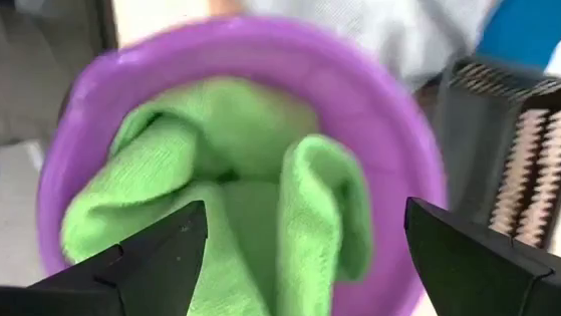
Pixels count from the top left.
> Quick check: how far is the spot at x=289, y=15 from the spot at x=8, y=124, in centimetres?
approx. 47.0 cm
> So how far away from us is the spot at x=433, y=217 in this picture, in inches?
approx. 3.6 in
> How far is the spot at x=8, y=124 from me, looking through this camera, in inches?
approx. 18.7 in
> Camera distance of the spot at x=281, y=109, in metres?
approx. 0.166 m
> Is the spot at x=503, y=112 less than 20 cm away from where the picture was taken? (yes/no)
no
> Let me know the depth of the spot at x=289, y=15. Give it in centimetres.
approx. 23.9 cm
